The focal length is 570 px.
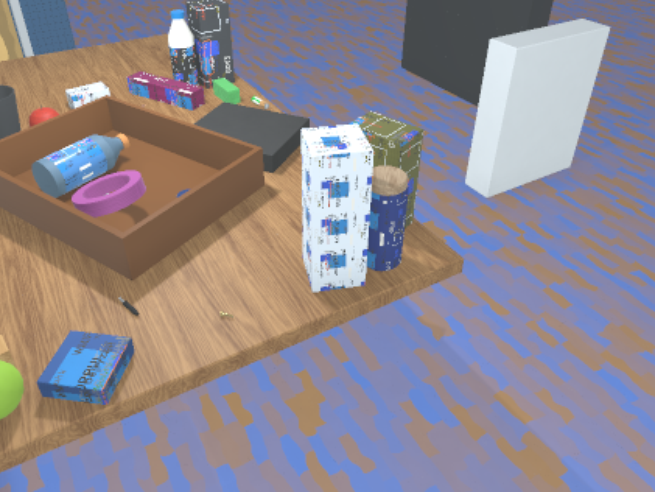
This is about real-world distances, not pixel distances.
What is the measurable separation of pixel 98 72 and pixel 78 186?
1.895 ft

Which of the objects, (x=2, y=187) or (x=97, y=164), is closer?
(x=2, y=187)

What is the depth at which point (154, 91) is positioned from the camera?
1.25 m

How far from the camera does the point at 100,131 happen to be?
1.12 meters

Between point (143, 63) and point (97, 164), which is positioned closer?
point (97, 164)

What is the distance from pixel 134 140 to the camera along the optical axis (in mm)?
1109

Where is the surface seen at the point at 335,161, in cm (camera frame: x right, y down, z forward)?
(0.9, -9.9, 65.8)

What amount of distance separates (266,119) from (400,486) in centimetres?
82.6

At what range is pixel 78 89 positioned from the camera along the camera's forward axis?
47.97 inches

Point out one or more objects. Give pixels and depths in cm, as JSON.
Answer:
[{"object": "box", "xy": [336, 206], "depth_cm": 69.9}, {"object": "bottle", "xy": [78, 164], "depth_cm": 93.5}]

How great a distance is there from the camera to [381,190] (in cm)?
72.9

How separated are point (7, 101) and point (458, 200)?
1555mm

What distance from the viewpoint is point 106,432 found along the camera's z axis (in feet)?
4.43

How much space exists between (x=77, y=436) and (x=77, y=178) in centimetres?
46.9

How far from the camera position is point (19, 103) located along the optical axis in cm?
125.0

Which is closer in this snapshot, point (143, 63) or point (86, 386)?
point (86, 386)

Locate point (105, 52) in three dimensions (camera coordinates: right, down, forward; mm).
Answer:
(-620, -538, 1519)

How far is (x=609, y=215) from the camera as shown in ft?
6.76
